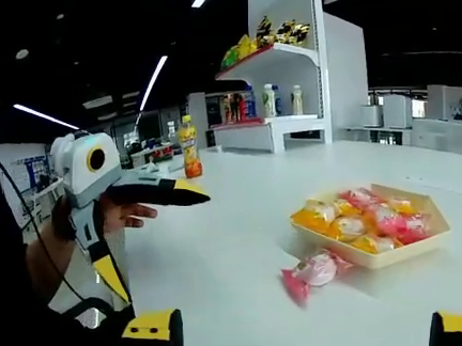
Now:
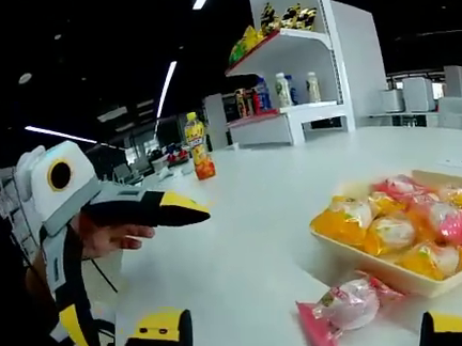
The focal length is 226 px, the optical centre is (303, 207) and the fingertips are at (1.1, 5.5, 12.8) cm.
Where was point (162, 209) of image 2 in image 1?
[174, 192]
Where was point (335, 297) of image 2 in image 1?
[307, 264]
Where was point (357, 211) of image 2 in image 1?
[324, 211]
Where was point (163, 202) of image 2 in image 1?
[176, 186]
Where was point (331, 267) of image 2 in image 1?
[304, 248]
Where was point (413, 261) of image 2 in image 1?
[360, 244]
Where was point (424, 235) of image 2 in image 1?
[370, 230]
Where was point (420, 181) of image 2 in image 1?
[376, 192]
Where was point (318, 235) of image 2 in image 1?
[296, 225]
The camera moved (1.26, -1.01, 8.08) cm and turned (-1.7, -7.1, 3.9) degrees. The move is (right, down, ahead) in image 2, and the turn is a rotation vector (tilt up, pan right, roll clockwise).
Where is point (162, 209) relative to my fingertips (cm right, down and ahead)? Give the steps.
Match in image 1: (174, 192)
Lens distortion: too large to triangulate
Estimated depth ~ 16.9 cm
Right of the camera ~ -12.4 cm
Down from the camera ~ 0.2 cm
Offset = (right, down, depth) - fingertips = (-12.4, 0.2, 16.9) - (1.1, 5.5, 12.8) = (-13.5, -5.3, 4.1) cm
Between the fingers? no
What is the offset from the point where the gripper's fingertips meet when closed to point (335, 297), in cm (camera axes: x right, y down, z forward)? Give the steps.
Match in image 1: (307, 264)
Lens distortion: too large to triangulate
Estimated depth ~ 13.5 cm
Right of the camera ~ 2.0 cm
Down from the camera ~ 5.8 cm
Offset = (right, down, depth) - fingertips = (2.0, 5.8, 13.5) - (1.1, 5.5, 12.8) = (0.9, 0.3, 0.7) cm
Between the fingers? maybe
